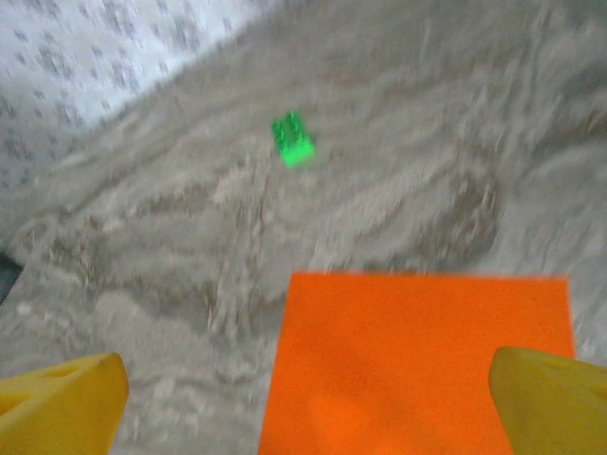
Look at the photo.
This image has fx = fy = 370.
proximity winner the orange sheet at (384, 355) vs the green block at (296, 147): orange sheet
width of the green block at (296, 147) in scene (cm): 3.3
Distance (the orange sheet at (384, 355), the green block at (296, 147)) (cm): 20.4
